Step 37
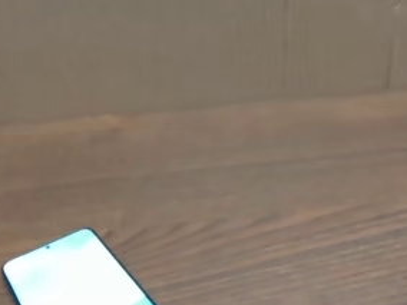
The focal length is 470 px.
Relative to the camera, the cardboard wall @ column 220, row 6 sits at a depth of 56.7 centimeters.
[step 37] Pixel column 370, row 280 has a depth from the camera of 32.8 centimeters.
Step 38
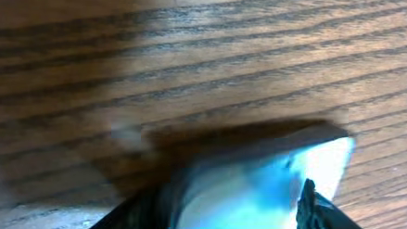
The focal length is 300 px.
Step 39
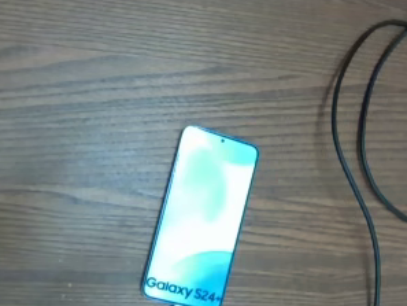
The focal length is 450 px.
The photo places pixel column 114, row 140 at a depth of 39.1 centimeters.
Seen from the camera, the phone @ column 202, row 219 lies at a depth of 40.2 centimeters.
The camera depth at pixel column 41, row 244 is 36.1 centimeters.
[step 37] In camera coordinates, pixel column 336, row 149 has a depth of 49.6 centimeters.
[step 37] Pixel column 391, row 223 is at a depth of 38.0 centimeters.
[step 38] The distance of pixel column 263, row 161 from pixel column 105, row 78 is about 5.5 centimeters.
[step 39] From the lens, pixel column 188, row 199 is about 40.0 centimeters away.
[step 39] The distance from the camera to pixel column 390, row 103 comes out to 48.8 centimeters.
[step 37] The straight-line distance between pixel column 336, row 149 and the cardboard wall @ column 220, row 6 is 22.4 centimeters.
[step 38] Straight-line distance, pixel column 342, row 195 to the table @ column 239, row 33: 9.4 centimeters.
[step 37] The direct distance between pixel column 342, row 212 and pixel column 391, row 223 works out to 4.1 centimeters.
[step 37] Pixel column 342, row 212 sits 39.8 centimeters from the camera.
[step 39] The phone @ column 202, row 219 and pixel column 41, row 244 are 14.3 centimeters apart.
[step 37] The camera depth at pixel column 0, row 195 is 46.2 centimeters.
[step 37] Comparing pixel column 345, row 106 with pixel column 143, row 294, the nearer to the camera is pixel column 143, row 294.
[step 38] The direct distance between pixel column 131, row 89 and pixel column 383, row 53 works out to 8.7 centimeters.
